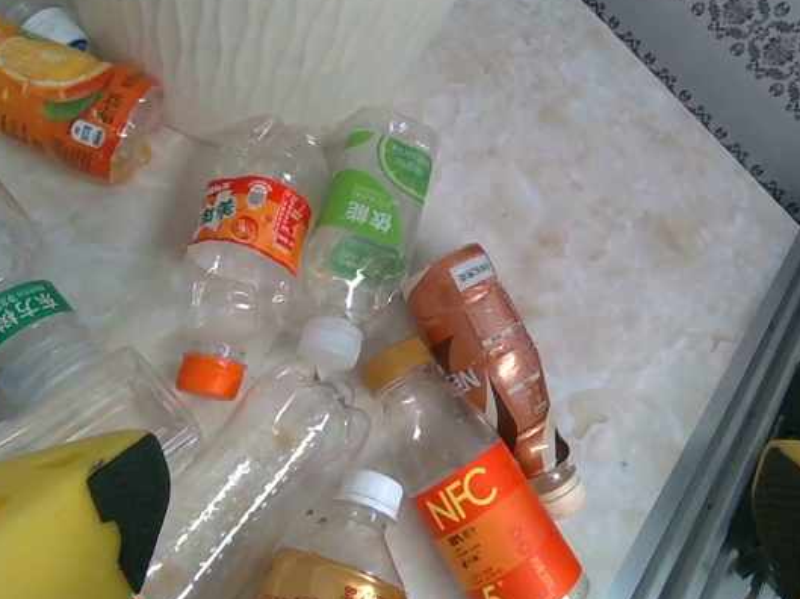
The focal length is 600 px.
The orange NFC bottle located at (504, 549) lies ahead of the gripper tips, along the gripper axis, by 12.1cm.
The horizontal offset in the image from the tool tip to the orange NFC bottle located at (504, 549) is 2.1cm right.
On the wrist cam picture, the orange NFC bottle located at (504, 549) is away from where the fingers aim, vertically, by 18.1cm down.
